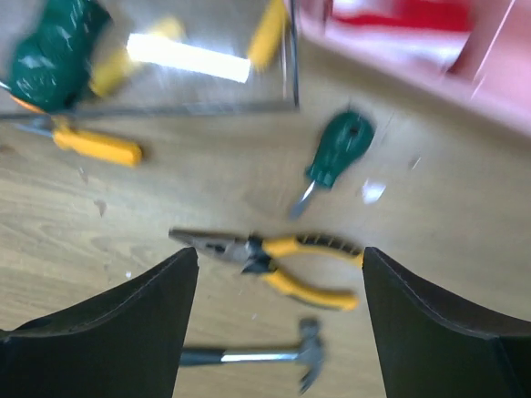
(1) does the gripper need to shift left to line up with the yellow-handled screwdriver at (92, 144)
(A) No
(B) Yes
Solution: B
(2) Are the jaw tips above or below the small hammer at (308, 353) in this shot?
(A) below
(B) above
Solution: B
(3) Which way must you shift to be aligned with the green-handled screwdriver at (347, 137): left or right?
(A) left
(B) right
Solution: B
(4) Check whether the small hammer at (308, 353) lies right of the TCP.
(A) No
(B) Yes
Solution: B
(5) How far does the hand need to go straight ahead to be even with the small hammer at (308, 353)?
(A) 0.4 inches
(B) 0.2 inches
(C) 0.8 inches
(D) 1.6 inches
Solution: C
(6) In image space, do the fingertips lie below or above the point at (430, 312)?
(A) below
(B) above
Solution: B
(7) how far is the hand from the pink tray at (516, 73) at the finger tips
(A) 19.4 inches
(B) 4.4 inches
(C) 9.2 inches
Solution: C
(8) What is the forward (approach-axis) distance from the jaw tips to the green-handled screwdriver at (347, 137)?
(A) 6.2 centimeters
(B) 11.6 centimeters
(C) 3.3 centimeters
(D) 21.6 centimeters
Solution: B
